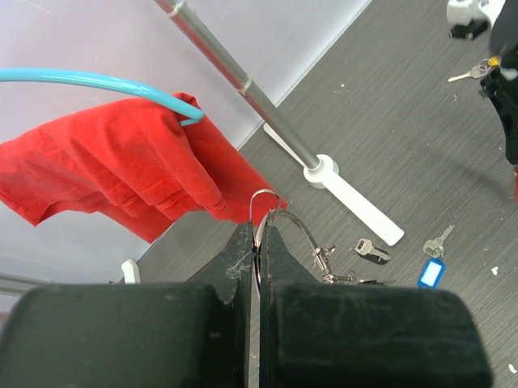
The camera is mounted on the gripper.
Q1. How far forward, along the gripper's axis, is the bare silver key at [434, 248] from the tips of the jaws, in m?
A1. Approx. 0.135 meters.

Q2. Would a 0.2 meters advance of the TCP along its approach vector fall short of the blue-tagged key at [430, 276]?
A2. no

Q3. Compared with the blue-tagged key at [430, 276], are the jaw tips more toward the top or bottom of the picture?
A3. The jaw tips are nearer the top of the picture than the blue-tagged key at [430, 276].

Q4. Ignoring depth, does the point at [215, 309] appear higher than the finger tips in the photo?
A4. No.

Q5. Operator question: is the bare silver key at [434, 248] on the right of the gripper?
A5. yes

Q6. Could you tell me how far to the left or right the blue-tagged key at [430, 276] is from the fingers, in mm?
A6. It's 228 millimeters to the right.

